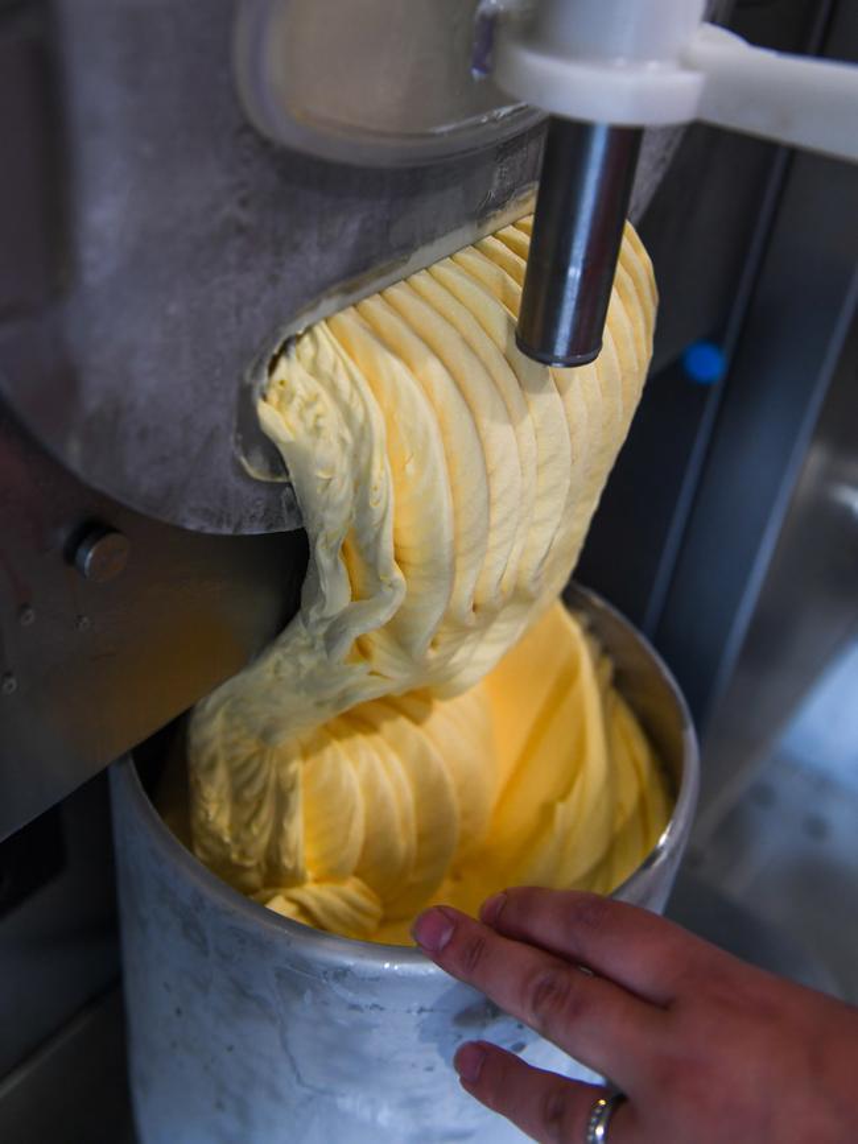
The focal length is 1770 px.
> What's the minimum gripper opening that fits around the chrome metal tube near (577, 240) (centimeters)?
2.8 cm
